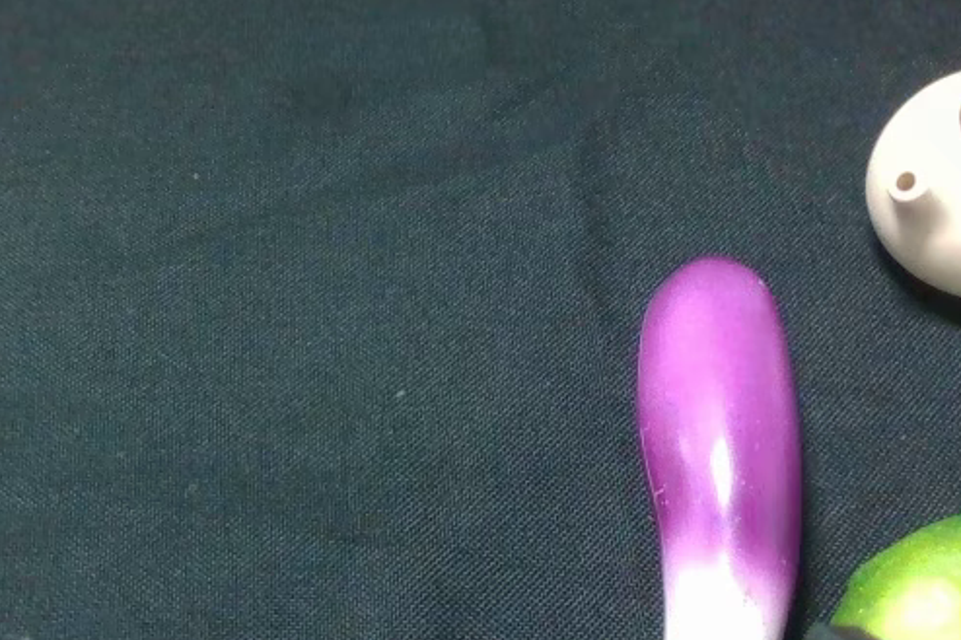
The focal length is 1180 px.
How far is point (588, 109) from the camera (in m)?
0.492
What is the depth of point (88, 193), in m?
0.476
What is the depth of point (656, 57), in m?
0.507
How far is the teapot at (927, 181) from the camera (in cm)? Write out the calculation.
Actual size ~ 7.0 cm
Opposite edges: (927, 86), (927, 283)
Apparent size = 283 - 86 = 197 px
Distance = focal length * actual size / apparent size = 1180 * 7.0 / 197 = 41.9 cm
